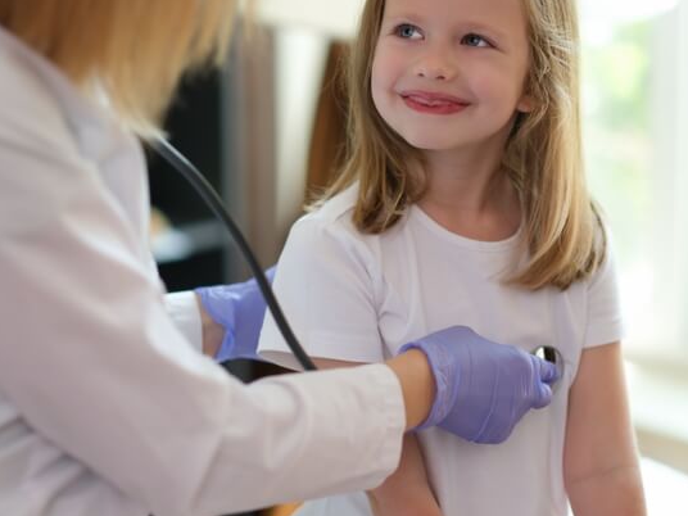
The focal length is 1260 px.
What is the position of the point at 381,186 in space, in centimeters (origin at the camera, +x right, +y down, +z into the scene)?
(4, -7, 133)

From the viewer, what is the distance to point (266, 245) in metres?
2.77

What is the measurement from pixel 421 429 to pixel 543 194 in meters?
0.30

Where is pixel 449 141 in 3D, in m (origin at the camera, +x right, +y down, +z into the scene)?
(0.11, -0.12, 1.27)

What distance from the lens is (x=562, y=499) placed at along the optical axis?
1.38m

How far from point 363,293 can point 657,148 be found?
153 cm

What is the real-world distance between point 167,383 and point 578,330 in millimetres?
567

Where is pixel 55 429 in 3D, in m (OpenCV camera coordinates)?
(-0.22, 0.13, 0.94)

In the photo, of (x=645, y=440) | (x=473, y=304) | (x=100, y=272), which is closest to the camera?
(x=100, y=272)

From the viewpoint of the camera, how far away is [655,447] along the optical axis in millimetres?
2395

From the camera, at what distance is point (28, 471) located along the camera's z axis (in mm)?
982

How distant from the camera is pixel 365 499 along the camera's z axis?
1.38 meters

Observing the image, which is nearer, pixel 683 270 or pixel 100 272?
pixel 100 272

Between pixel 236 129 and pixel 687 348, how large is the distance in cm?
105

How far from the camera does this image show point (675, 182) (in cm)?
264

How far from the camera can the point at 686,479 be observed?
6.17 feet

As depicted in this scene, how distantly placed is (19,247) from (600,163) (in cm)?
213

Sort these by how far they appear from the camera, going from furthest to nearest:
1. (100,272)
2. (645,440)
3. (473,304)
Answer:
1. (645,440)
2. (473,304)
3. (100,272)

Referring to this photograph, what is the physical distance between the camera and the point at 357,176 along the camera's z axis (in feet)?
4.49

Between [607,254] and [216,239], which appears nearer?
[607,254]

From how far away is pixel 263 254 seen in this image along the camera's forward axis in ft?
9.08

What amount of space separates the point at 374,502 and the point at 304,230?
29cm

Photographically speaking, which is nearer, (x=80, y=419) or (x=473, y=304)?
(x=80, y=419)
